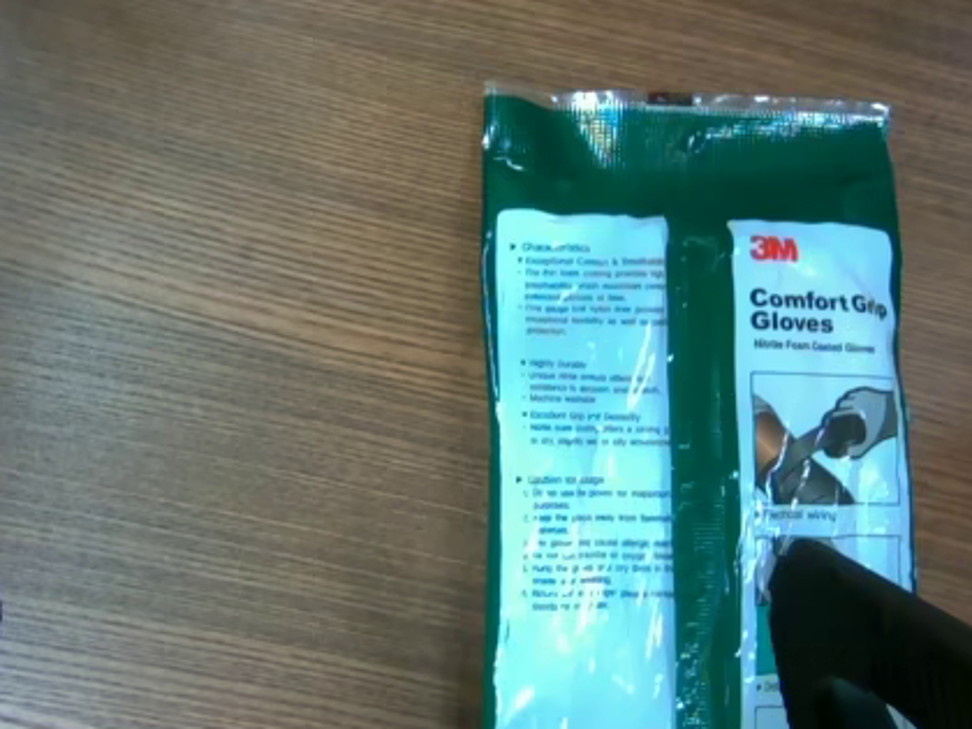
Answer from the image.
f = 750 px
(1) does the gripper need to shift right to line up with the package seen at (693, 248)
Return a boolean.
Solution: True
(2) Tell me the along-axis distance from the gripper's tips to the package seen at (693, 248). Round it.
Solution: Still 15 centimetres.
